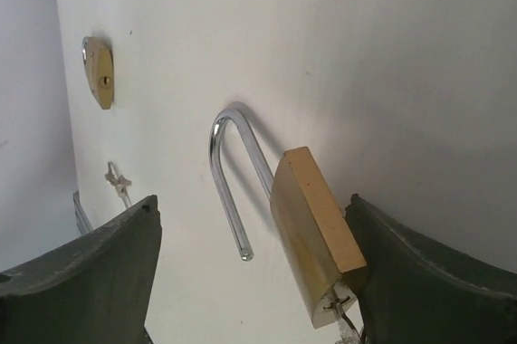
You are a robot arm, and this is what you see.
The axial distance from the jaws to the smaller brass padlock near (96,53) is 0.263 meters.
To line the gripper up with the smaller brass padlock near (96,53), it needs to move 0.168 meters to the left.
